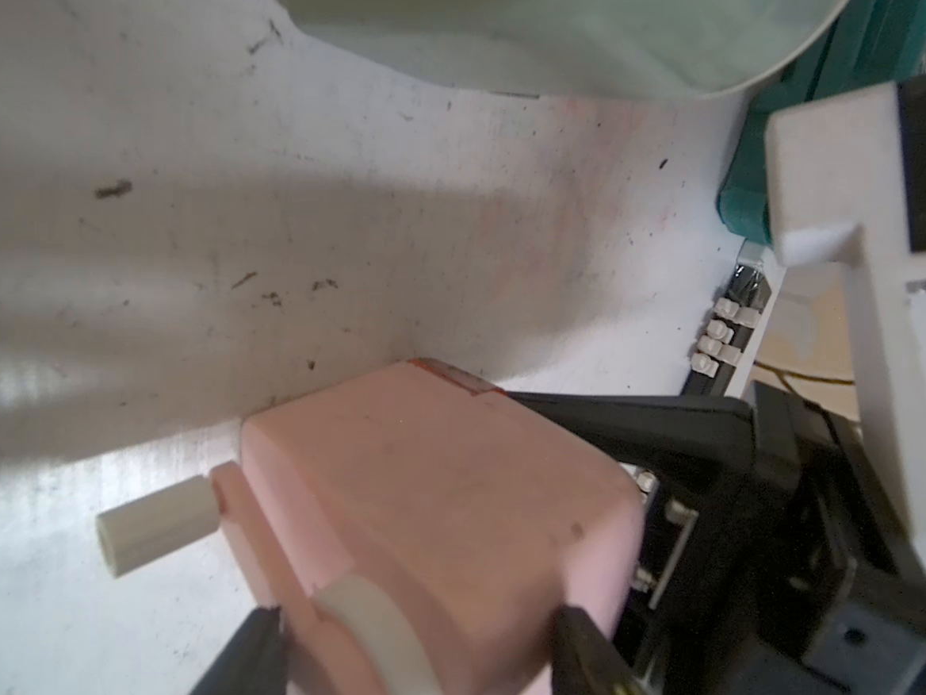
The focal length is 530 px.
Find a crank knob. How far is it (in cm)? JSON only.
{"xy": [153, 536], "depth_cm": 10.9}
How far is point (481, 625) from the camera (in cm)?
8.2
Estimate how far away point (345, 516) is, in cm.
10.0
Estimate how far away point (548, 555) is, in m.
0.093
